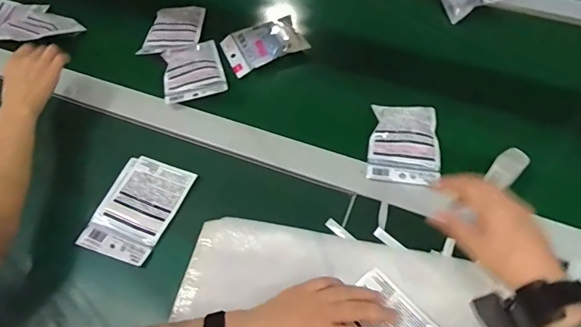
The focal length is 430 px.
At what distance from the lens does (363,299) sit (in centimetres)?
45.9

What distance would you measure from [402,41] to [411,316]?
1.616 feet

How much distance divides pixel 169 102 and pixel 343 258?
0.351 meters

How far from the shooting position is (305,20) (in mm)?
757

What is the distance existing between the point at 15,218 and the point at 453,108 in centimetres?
71.4

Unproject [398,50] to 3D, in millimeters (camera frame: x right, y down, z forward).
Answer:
(195, -203, 776)

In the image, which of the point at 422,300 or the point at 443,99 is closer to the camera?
the point at 422,300

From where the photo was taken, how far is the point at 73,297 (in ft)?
1.665

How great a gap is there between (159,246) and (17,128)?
23.0 centimetres

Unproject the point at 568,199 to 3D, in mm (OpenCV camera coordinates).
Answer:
(553, 72, 855)

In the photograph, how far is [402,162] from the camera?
1.936 ft

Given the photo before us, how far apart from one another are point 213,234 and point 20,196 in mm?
244

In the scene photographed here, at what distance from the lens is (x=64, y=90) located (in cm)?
68.7

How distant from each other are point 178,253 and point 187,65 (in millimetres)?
304

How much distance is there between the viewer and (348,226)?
54.9cm

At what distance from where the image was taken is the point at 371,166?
0.587 metres

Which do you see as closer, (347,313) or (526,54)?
(347,313)

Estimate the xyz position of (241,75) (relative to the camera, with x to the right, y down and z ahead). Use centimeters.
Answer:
(-8.0, -14.3, 69.8)

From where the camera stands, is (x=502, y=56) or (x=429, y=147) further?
(x=502, y=56)

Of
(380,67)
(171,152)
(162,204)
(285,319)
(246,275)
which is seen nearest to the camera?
(285,319)

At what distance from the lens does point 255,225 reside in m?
0.538

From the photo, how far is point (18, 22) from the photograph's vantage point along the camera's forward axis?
774 mm

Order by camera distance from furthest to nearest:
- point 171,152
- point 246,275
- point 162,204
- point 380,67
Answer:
point 380,67 → point 171,152 → point 162,204 → point 246,275
